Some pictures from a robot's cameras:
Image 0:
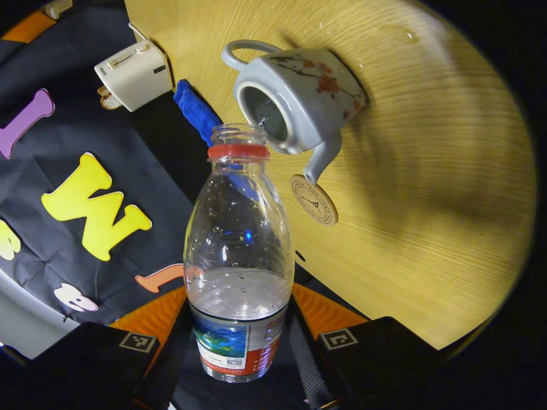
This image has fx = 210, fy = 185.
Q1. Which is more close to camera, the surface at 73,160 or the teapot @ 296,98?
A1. The teapot @ 296,98 is closest.

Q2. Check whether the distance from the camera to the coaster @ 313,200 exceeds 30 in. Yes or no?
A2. no

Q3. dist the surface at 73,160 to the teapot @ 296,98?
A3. Around 28.0 in.

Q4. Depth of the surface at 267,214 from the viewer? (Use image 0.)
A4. 3.8 in.

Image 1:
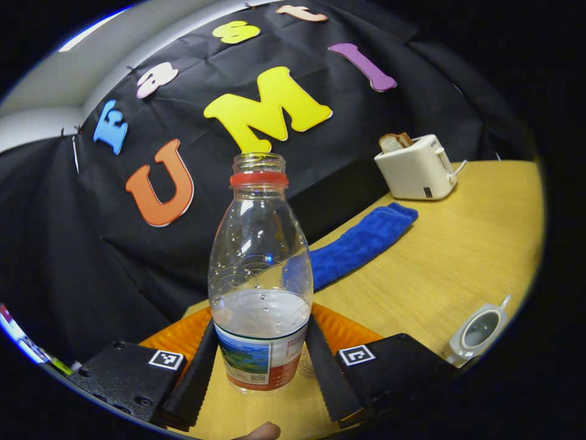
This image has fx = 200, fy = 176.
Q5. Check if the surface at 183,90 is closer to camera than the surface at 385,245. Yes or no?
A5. no

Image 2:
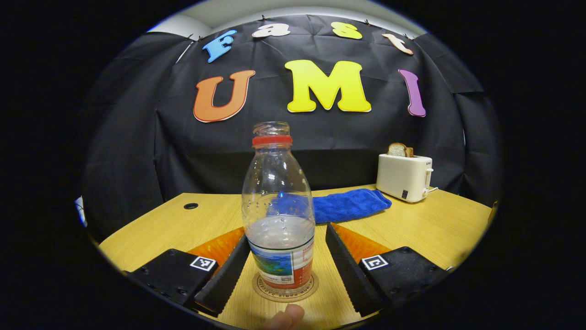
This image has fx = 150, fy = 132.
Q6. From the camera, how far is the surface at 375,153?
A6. Approximately 19.7 in.

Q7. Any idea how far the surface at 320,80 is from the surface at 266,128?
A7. Around 20.4 in, point to point.

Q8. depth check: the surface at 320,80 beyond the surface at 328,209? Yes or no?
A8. yes

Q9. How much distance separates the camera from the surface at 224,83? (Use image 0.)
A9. Roughly 9.5 in.

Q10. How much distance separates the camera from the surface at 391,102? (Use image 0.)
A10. The depth is 3.7 in.

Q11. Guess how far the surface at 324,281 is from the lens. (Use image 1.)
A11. Close to 14.3 in.

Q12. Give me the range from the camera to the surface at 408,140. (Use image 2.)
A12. Approximately 19.0 in.

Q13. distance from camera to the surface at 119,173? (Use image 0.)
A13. Close to 18.9 in.

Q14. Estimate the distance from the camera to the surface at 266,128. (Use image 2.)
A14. 4.3 in, roughly.

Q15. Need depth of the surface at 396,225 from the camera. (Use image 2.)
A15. Roughly 9.7 in.

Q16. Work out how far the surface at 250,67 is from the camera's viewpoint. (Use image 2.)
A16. The camera is 18.9 in from the surface at 250,67.

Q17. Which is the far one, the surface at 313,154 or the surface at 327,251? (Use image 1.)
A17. Probably the surface at 313,154.

